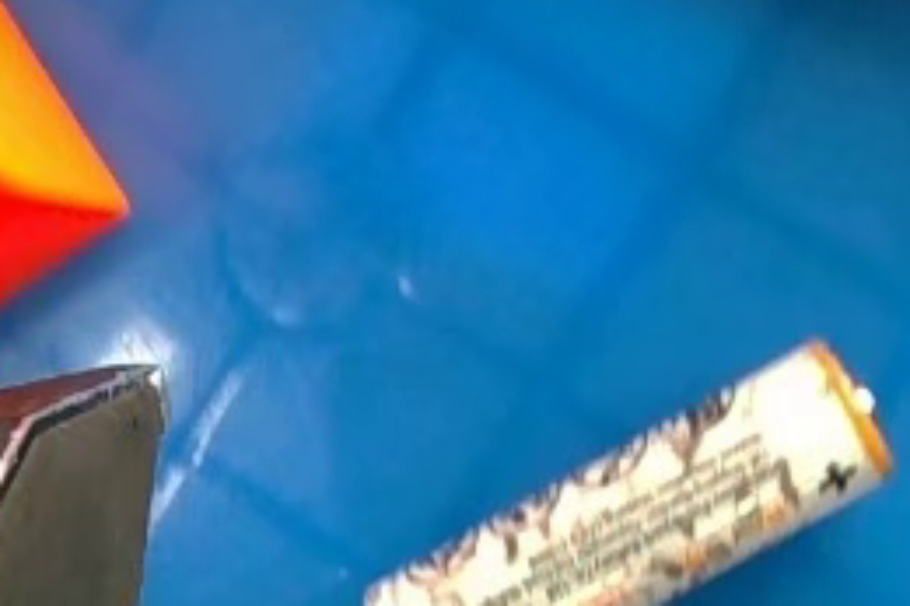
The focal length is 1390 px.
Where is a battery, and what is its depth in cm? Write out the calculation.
Location: (782, 443)
Edges: (590, 462), (665, 601)
Apparent size = sqrt((665 - 590)^2 + (601 - 462)^2) = 158 px
True size: about 1.5 cm
Depth = focal length * true size / apparent size = 1390 * 1.5 / 158 = 13.2 cm
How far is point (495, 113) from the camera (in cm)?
14.0
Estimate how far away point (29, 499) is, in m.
0.077
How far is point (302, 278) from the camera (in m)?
0.143
